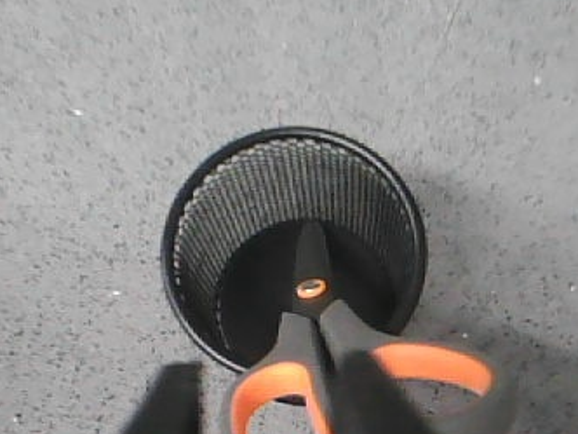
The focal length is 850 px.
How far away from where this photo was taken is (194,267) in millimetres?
319

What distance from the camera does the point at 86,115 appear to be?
41.7cm

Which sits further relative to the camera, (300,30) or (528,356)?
(300,30)

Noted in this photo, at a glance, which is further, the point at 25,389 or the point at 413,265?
the point at 25,389

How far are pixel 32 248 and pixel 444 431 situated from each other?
0.33m

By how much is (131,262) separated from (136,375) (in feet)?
0.17

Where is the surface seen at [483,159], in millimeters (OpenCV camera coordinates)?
(89, -26, 392)

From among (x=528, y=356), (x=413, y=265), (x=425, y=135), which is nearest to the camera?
(x=413, y=265)

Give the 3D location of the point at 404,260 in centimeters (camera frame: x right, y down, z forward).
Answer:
(4.1, 1.5, 30.1)

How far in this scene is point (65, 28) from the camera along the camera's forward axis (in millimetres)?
436

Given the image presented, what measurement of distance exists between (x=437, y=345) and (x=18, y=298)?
221 millimetres

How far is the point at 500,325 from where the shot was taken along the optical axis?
1.200 feet

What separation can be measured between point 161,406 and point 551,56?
13.73 inches

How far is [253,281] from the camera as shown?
1.195ft

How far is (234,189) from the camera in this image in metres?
0.32

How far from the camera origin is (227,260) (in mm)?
364

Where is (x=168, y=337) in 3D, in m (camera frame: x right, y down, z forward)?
(-0.053, 0.053, 0.376)

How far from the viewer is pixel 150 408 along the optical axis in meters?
0.10

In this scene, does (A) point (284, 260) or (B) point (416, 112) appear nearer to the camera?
(A) point (284, 260)

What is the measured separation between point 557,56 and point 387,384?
0.34 m

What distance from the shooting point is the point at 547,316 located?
365 millimetres

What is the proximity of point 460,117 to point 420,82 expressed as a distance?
26 mm

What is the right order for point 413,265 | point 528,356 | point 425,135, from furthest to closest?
point 425,135, point 528,356, point 413,265
